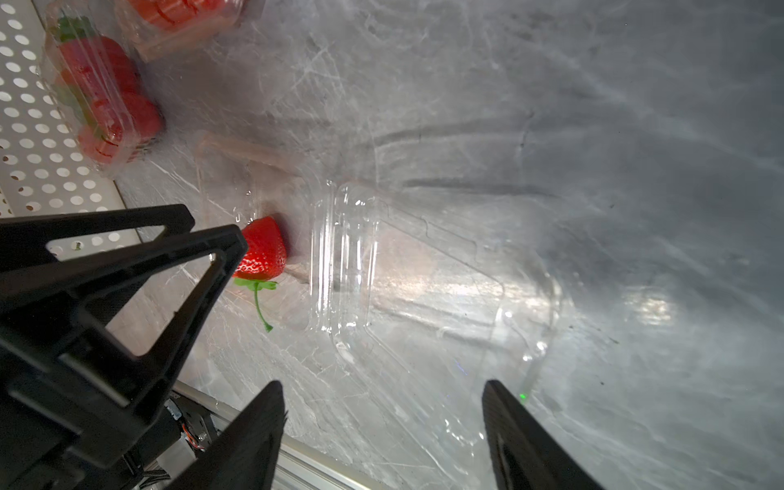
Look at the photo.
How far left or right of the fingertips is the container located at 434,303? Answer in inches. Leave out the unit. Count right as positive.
+1.1
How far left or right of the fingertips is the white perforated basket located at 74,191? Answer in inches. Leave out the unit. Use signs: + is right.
-13.2
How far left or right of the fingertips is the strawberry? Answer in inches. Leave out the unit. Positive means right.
-3.2
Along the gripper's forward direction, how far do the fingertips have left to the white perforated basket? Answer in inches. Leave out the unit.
8.7
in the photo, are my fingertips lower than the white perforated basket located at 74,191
yes
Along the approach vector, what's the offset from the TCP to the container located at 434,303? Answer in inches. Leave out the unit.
2.4
